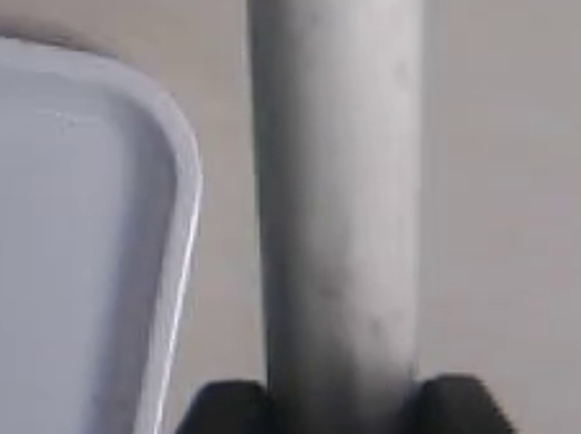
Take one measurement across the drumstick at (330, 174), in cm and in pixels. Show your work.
Physical span: about 1.3 cm
Endpoints: (258, 174), (417, 174)
Span in the image = 417 - 258 = 159 px
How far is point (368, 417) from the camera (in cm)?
10.6
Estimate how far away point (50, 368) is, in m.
0.32
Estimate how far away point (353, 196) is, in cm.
10.0
